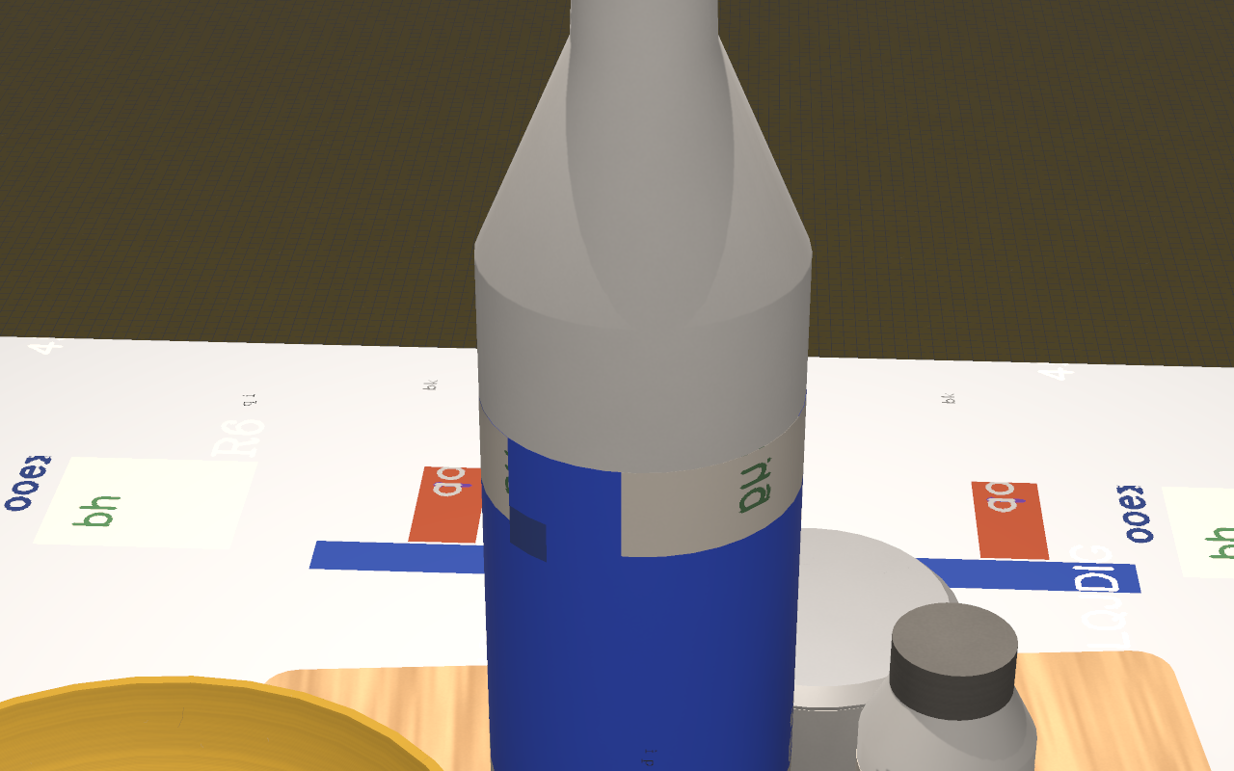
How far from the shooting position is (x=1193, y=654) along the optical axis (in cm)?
75.5

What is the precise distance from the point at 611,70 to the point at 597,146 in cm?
1.6

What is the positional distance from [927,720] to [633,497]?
0.099 metres

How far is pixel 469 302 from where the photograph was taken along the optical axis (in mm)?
2688

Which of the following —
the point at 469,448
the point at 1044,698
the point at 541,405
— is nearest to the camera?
the point at 541,405

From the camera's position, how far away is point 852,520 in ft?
2.682

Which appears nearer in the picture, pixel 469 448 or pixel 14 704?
pixel 14 704

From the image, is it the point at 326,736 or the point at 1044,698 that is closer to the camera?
the point at 326,736

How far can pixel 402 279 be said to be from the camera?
107.60 inches

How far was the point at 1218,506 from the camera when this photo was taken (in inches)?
32.47

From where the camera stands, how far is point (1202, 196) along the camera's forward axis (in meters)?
2.906

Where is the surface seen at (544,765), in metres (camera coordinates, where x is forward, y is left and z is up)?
(0.611, 0.017, -0.091)

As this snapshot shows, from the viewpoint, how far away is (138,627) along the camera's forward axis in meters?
0.767

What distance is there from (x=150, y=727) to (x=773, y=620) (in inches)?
7.13

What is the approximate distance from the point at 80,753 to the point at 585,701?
0.157 metres

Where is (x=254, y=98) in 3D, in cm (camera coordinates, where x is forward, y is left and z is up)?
(314.4, 44.7, 35.3)

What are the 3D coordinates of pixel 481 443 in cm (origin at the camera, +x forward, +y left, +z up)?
(59.2, 3.1, -1.4)

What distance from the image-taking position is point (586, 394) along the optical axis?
21.73 inches

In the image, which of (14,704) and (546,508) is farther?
(14,704)

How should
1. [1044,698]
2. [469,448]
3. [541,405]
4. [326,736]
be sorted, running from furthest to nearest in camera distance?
[469,448] → [1044,698] → [326,736] → [541,405]

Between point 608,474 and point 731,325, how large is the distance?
0.145 feet

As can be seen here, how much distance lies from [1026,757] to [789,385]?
0.116m

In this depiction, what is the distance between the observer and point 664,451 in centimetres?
55.7
